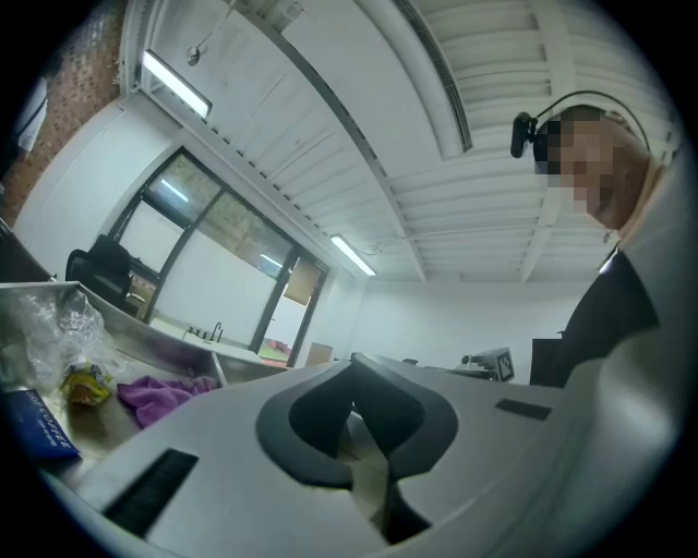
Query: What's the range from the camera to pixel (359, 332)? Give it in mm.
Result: Around 3403 millimeters
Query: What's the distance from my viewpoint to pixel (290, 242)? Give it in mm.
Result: Around 2823 millimeters
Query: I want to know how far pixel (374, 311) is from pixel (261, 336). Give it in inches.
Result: Around 87.6 inches
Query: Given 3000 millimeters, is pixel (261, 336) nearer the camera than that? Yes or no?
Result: Yes
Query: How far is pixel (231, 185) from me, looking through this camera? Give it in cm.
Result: Around 192.4 centimeters
